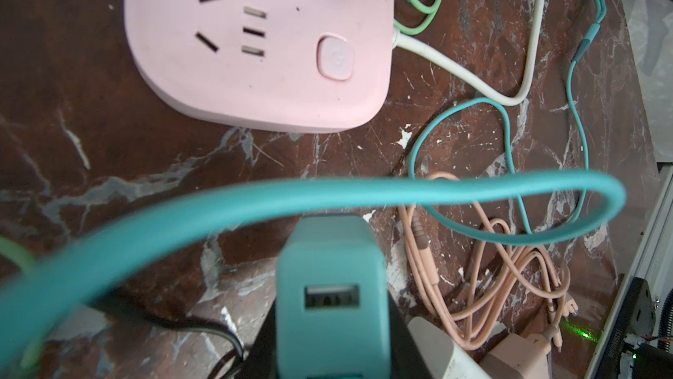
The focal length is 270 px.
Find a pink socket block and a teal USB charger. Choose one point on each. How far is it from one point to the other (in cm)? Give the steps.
Pink socket block: pixel (227, 20), depth ≈ 8.9 cm
Teal USB charger: pixel (333, 343), depth ≈ 6.0 cm
Offset across the image ≈ 8.7 cm
Depth offset = 8.9 - 6.0 = 2.9 cm
Straight-line distance = sqrt(offset across the image^2 + depth offset^2) = sqrt(8.7^2 + 2.9^2) = 9.2 cm
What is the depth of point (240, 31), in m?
0.091
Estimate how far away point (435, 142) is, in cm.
17.8
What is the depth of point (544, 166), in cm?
24.4
